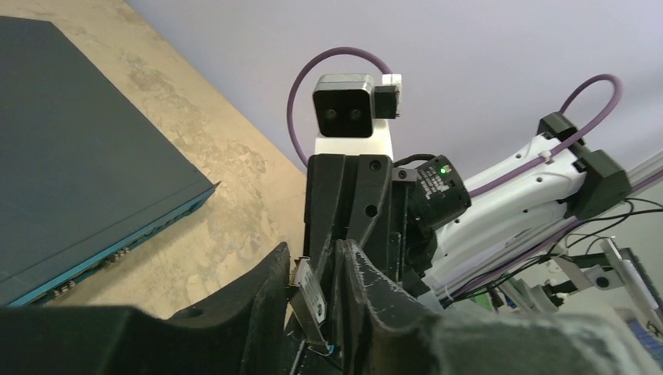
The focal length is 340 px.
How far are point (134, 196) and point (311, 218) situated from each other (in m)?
0.233

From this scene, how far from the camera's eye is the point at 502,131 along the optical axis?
0.637 metres

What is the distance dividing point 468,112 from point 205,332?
0.671m

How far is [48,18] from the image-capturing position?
1.575 feet

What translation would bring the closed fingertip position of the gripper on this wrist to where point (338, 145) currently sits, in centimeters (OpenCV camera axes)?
(1.0, -5.7, 10.1)

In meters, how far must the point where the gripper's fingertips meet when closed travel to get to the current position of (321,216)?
0.059

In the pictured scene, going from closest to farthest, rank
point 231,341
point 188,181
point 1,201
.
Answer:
point 231,341 < point 1,201 < point 188,181

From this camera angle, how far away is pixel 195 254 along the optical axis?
40.4 centimetres

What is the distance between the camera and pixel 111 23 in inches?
22.86

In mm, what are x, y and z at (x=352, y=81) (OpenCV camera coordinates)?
(11, -75, 231)

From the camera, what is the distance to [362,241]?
19.3 cm

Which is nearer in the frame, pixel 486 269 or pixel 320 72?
pixel 320 72

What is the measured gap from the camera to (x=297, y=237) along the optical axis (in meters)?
0.572

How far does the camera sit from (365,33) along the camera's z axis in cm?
62.0

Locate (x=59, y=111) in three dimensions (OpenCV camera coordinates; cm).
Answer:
(-28.4, -8.1, 34.0)

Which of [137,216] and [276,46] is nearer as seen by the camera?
[137,216]

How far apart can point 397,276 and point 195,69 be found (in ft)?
2.118

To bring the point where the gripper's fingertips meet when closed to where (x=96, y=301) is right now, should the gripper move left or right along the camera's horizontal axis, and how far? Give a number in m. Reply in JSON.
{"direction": "left", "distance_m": 0.207}

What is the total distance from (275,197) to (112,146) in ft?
0.928

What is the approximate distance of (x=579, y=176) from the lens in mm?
343

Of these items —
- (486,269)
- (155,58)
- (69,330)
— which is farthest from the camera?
(486,269)

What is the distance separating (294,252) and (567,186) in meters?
0.380

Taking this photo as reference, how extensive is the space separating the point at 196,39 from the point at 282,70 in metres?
0.194

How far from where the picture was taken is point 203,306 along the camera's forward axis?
0.253 ft

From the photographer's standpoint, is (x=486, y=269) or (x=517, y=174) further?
(x=486, y=269)

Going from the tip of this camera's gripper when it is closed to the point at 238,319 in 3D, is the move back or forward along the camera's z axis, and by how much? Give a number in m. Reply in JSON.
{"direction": "back", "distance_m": 0.083}

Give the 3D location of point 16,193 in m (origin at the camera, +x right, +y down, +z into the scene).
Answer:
(-0.257, 0.002, 0.266)
